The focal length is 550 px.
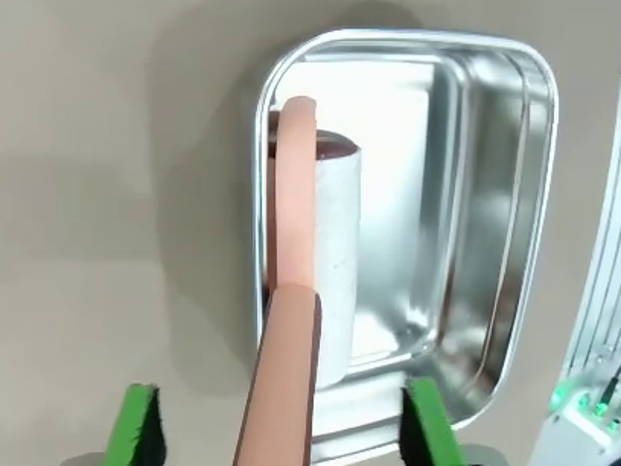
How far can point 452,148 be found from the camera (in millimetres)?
258

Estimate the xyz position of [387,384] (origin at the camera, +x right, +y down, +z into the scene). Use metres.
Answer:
(0.041, 0.080, 0.284)

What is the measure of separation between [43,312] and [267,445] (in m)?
0.15

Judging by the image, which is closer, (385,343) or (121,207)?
(121,207)

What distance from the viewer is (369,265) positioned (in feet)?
0.89

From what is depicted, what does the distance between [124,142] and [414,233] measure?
14.7 cm

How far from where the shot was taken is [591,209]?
0.32 meters

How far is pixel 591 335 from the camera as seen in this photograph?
0.62 m

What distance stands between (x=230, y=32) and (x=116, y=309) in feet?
0.42

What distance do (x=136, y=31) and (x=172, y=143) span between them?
0.155 feet

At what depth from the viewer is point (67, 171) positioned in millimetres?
201

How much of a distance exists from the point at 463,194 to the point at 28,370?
22.2 centimetres

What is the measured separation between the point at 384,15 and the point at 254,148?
102 millimetres

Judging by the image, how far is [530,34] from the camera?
257 mm

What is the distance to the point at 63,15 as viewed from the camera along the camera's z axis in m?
0.18

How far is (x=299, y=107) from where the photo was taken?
174mm

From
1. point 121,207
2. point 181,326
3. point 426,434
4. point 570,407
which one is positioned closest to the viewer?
point 426,434

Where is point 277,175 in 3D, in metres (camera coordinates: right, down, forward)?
(-0.010, -0.018, 0.173)

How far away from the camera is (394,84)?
23.9cm

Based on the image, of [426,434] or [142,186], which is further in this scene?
[142,186]

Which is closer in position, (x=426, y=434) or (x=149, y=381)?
(x=426, y=434)

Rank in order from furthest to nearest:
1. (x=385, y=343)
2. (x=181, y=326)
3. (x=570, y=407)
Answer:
(x=570, y=407)
(x=385, y=343)
(x=181, y=326)

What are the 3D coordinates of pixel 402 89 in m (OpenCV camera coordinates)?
(0.042, -0.065, 0.241)
